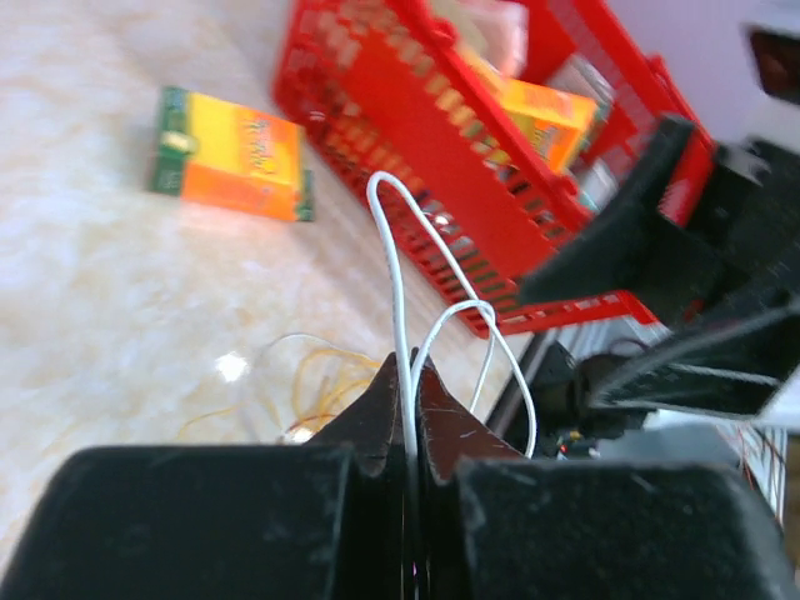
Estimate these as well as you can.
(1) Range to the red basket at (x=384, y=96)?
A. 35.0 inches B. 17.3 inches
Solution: B
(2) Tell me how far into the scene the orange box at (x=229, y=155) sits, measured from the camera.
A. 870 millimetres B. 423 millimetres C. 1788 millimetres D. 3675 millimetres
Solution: B
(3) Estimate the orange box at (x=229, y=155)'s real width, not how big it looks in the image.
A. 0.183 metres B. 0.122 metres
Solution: B
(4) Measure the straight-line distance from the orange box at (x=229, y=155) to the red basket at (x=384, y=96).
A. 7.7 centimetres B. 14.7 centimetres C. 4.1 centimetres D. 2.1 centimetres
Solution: B
